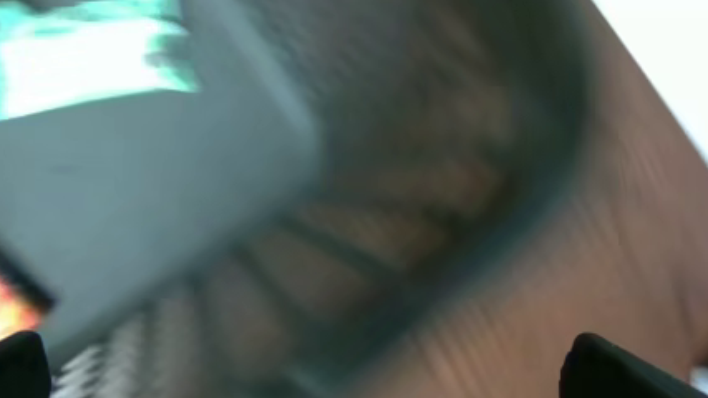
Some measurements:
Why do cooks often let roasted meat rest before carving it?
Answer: Resting lets the juices settle through the meat, so less runs out when it is cut.
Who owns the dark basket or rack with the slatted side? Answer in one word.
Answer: Unknown
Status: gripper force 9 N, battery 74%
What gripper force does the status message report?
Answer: The status message reports a gripper force of 9 N.
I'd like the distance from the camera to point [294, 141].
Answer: It's 0.413 meters away.
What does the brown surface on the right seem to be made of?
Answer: Wood, or something wood-look
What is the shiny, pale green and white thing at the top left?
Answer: Possibly a plastic packet
